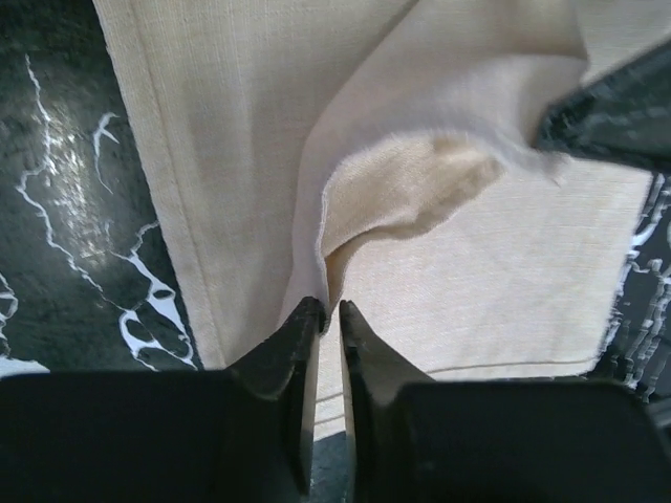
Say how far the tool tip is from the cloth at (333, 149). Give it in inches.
2.4 in away.
